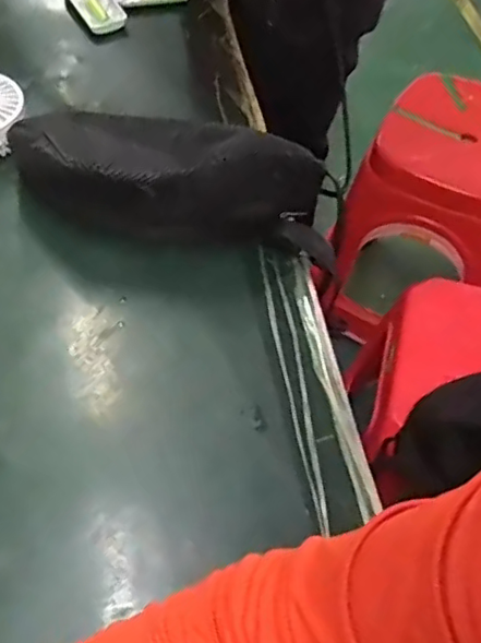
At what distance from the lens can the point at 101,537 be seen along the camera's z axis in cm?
42.9

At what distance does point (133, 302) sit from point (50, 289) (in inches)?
2.80

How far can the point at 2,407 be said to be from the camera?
464 millimetres

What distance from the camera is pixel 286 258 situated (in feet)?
1.885

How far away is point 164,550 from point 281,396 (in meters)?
0.146

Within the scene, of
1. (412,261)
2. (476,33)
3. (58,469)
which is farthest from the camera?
(476,33)

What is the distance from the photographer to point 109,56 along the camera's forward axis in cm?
70.4

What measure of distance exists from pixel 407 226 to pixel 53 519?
0.780 m

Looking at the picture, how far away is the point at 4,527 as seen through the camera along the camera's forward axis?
0.417 m

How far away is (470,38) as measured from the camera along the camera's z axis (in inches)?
78.65

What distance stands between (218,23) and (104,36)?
13.4 cm

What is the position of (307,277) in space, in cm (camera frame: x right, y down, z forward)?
(5.7, -3.7, 56.3)

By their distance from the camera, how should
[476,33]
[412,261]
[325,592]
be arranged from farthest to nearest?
[476,33] > [412,261] > [325,592]

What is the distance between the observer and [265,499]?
451 mm

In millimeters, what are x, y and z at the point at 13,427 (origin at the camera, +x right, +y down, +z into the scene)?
(-169, 79, 456)

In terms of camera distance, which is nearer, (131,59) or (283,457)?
(283,457)

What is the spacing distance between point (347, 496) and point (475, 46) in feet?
6.142

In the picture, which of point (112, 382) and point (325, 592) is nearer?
point (325, 592)

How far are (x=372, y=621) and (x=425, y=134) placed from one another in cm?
96.7

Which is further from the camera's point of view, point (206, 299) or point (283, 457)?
point (206, 299)

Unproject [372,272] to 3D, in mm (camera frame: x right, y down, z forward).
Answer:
(306, -111, 1519)

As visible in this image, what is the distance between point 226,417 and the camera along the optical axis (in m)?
0.487

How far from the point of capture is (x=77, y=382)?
1.590 feet
